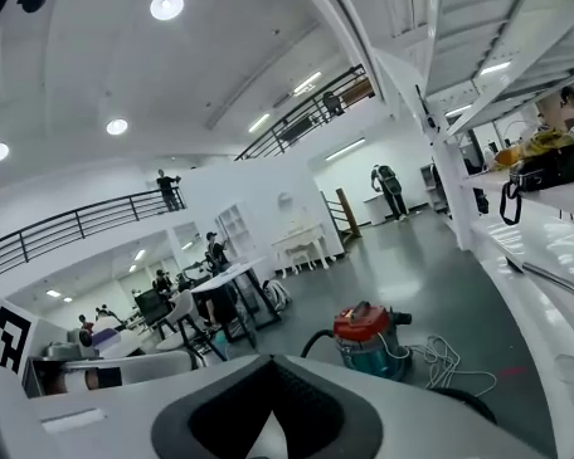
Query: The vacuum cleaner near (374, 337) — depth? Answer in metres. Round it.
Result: approx. 0.7 m
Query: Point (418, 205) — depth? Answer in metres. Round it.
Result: approx. 4.8 m
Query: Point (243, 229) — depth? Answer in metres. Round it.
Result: approx. 4.3 m
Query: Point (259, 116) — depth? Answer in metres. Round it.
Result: approx. 7.6 m
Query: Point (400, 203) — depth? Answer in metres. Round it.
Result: approx. 4.6 m
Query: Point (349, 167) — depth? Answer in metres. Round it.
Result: approx. 5.5 m
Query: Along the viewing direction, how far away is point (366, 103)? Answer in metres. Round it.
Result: approx. 4.0 m
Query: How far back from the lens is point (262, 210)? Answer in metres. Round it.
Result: approx. 4.1 m
